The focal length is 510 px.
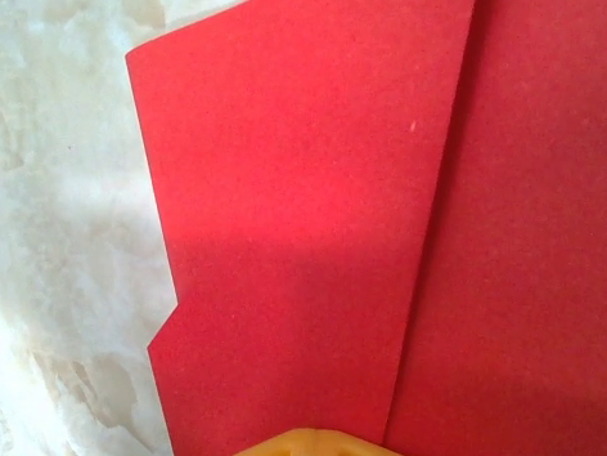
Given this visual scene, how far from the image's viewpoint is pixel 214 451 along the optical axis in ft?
0.379

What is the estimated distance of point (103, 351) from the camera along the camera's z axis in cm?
14.6

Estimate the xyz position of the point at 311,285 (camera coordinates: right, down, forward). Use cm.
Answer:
(0.1, 1.0, 8.4)

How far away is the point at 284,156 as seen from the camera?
82 millimetres

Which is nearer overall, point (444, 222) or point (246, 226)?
point (444, 222)

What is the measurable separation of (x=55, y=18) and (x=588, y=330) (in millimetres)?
129

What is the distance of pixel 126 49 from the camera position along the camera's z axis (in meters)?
0.107

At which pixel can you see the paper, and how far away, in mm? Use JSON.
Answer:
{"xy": [292, 206], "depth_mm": 83}

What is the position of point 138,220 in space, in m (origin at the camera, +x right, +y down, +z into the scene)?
(-0.038, -0.002, 0.118)

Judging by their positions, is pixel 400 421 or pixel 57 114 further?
pixel 57 114

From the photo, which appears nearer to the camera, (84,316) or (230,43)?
(230,43)

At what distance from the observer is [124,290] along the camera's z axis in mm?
130

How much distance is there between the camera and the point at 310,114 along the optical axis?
0.253 feet

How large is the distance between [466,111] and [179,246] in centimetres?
6.7

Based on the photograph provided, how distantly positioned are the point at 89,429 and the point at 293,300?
120mm

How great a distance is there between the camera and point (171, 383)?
0.401 ft

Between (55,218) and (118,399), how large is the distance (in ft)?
0.183

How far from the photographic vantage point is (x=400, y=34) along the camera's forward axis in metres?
0.065
